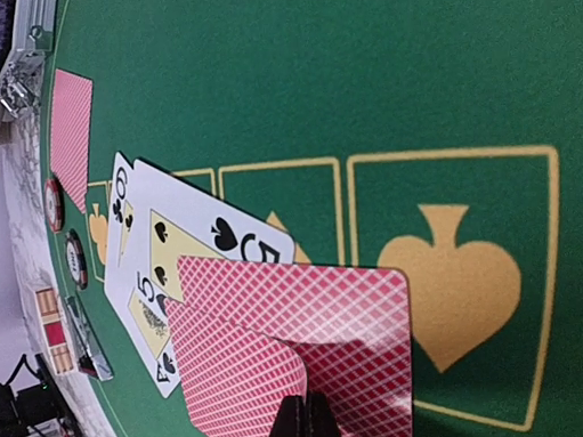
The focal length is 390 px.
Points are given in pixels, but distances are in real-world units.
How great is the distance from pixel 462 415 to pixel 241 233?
7.4 centimetres

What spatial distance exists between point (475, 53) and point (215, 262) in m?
0.091

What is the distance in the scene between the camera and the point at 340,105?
8.1cm

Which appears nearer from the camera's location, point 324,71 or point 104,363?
point 324,71

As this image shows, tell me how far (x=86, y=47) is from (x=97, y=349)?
0.194 metres

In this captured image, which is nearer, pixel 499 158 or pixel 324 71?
pixel 499 158

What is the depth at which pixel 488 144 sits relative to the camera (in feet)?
0.202

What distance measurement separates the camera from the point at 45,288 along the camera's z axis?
1.087ft

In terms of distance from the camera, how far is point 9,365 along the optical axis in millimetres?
641

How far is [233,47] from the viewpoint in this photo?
10.2cm

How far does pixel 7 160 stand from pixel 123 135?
1.621 feet

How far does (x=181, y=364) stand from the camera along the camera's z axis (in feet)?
0.491

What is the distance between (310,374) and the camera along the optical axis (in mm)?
98

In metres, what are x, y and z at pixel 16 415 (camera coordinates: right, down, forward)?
(-0.420, 0.302, 0.445)

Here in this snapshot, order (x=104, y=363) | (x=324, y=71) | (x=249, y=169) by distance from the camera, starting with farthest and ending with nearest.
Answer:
(x=104, y=363) > (x=249, y=169) > (x=324, y=71)

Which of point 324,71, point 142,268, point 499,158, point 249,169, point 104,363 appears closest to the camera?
point 499,158

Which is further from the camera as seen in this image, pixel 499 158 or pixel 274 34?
pixel 274 34

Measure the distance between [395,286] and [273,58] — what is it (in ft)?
0.202

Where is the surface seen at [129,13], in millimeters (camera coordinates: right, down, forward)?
(-70, -87, 143)

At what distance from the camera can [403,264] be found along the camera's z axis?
3.04 inches

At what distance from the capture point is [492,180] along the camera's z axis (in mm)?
62

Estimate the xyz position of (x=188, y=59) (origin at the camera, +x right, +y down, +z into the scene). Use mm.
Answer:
(-33, -51, 117)

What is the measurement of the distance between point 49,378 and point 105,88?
567 mm
